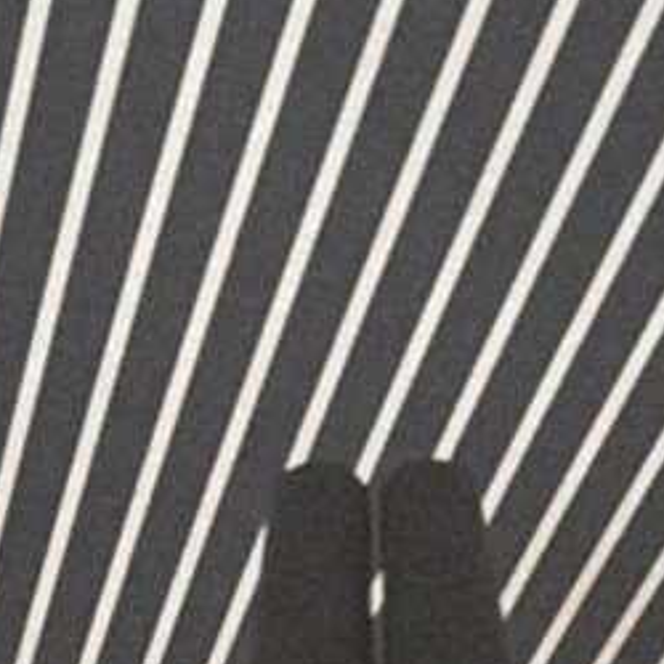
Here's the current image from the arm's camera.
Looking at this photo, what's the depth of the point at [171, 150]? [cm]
around 12.8 cm
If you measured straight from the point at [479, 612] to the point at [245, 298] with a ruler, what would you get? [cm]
around 7.0 cm
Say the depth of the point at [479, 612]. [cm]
around 7.9 cm
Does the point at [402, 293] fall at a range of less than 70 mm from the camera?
no
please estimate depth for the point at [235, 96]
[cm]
around 12.5 cm
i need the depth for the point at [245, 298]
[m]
around 0.138 m
